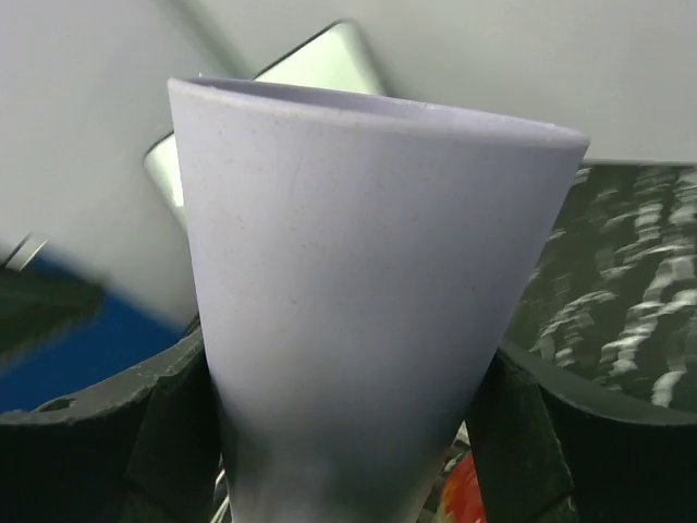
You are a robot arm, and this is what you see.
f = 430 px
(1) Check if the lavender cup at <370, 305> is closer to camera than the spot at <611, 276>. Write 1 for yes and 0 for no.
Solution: 1
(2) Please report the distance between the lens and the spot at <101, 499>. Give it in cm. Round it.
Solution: Measured from the camera, the spot at <101, 499> is 7 cm away.
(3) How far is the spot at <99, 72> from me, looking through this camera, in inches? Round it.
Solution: The spot at <99, 72> appears at a camera distance of 27 in.
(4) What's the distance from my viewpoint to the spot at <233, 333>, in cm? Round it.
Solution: The depth of the spot at <233, 333> is 8 cm.
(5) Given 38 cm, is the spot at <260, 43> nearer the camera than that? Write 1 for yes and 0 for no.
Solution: 0
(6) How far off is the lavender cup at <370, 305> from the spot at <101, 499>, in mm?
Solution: The actual distance between the spot at <101, 499> and the lavender cup at <370, 305> is close to 52 mm.
